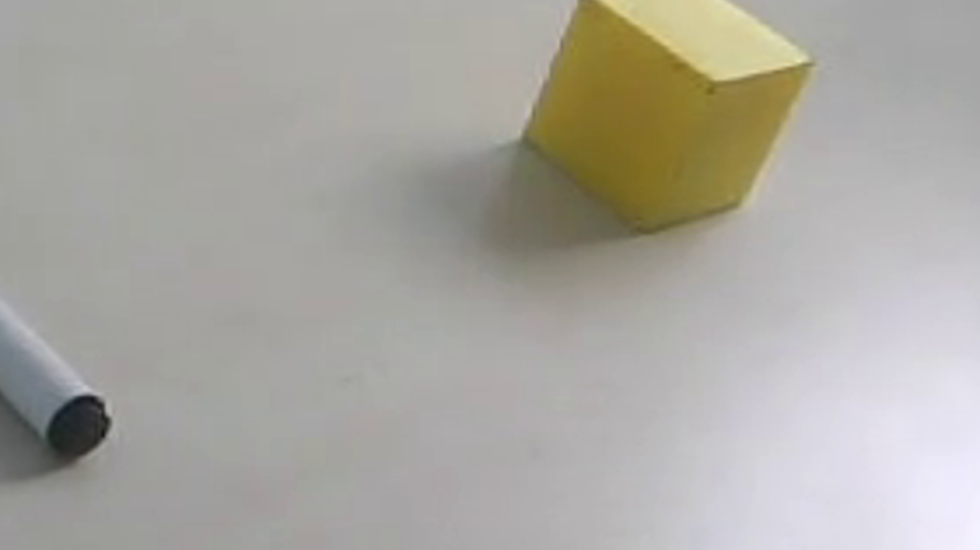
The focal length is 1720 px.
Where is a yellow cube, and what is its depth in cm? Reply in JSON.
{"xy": [670, 92], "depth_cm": 54.9}
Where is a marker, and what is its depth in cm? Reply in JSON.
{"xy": [40, 387], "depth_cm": 39.6}
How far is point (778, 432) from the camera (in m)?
0.496
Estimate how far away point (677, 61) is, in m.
0.545
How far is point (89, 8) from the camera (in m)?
0.580
